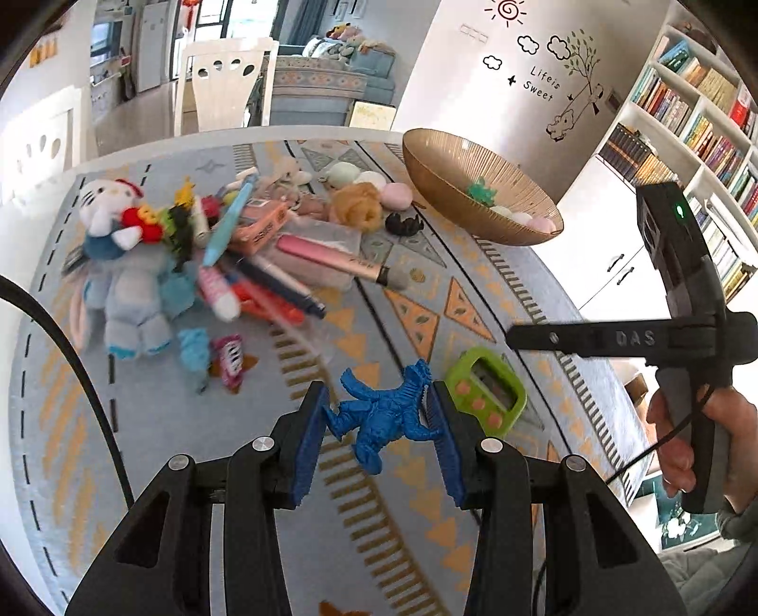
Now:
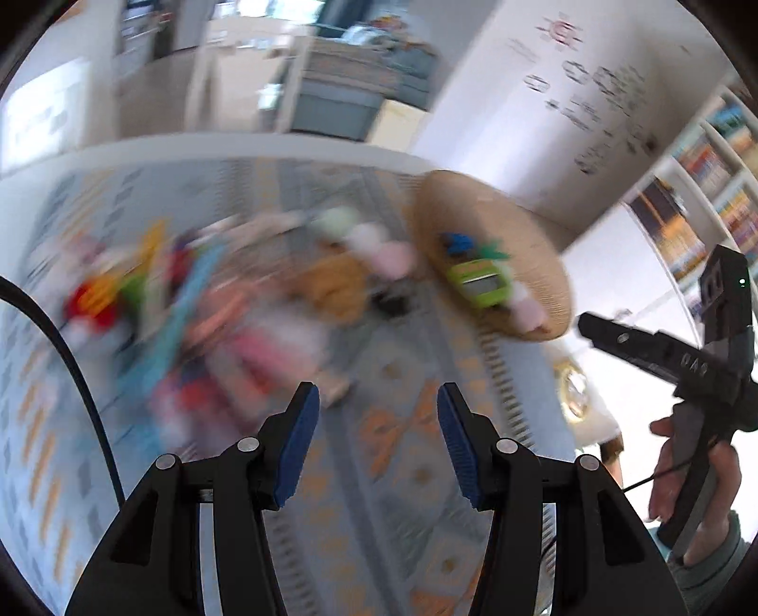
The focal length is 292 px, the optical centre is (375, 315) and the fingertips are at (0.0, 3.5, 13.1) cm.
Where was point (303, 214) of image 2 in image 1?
[314, 174]
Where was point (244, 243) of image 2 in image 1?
[271, 180]
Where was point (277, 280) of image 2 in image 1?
[304, 208]
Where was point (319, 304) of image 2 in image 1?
[343, 223]
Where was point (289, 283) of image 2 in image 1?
[314, 211]
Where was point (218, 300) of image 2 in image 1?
[259, 212]
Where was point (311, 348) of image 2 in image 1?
[343, 249]
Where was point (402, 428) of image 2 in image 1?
[440, 316]
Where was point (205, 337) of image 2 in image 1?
[252, 236]
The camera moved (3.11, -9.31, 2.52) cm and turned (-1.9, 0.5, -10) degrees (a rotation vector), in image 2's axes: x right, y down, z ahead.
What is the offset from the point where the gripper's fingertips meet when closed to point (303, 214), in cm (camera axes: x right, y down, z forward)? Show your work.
Match in image 1: (314, 174)
Lens distortion: too large to triangulate
Depth ≈ 31.5 cm
Right of the camera ≈ -8.3 cm
Down from the camera ≈ -11.7 cm
Offset = (right, down, depth) − fingertips = (-8.3, -11.7, 31.5) − (0.0, 3.5, 13.1) = (-8.3, -15.2, 18.4) cm
Between the fingers? no
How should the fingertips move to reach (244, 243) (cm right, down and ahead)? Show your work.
Match in image 1: (271, 180)
Lens distortion: too large to triangulate
Depth ≈ 21.1 cm
Right of the camera ≈ -10.5 cm
Down from the camera ≈ -5.8 cm
Offset = (right, down, depth) − fingertips = (-10.5, -5.8, 21.1) − (0.0, 3.5, 13.1) = (-10.5, -9.3, 8.0) cm
Between the fingers? no
